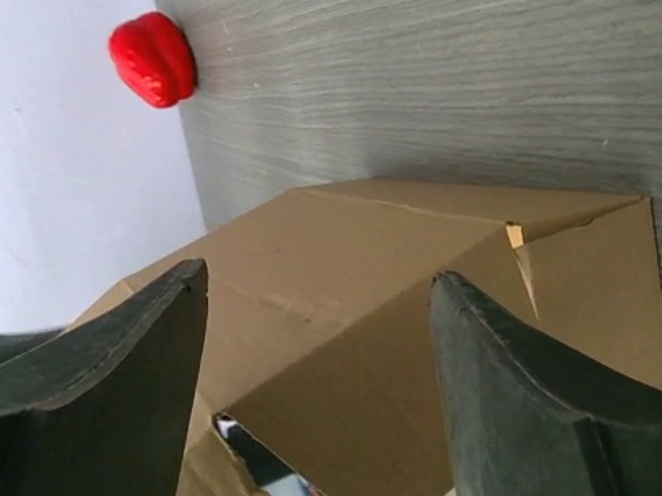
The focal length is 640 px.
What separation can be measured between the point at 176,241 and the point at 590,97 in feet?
2.264

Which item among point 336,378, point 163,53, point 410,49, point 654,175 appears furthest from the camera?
point 163,53

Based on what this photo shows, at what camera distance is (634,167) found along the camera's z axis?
0.191 meters

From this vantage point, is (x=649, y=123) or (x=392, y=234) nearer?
(x=649, y=123)

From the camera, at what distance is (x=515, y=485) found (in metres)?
0.086

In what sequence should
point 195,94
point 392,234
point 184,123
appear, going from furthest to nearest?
point 184,123
point 195,94
point 392,234

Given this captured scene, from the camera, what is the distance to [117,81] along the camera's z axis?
74.5 centimetres

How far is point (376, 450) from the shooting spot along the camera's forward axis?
16.4 centimetres

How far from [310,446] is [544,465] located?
0.307 ft

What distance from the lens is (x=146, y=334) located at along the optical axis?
4.01 inches

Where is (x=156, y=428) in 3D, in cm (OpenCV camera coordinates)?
(-2.9, 3.0, 10.9)

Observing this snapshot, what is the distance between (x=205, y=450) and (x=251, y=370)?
24mm

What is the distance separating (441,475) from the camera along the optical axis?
16.8 cm

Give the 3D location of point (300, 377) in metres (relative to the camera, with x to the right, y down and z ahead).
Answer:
(-0.008, 0.032, 0.161)

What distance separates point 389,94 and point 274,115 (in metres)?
0.166

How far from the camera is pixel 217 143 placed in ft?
2.025

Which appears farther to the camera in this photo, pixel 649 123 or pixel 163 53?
pixel 163 53

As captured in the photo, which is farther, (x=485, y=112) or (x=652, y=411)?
(x=485, y=112)

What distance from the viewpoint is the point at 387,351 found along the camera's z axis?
0.551 ft

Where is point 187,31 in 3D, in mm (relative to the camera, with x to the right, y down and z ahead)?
(-138, -208, 603)

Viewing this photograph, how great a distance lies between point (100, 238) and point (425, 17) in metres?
0.622

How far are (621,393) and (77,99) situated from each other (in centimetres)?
75.9

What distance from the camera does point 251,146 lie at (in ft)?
1.719
